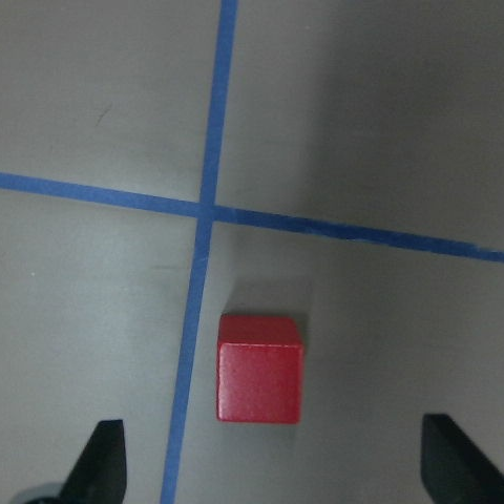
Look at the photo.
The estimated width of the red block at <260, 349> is 0.046m.
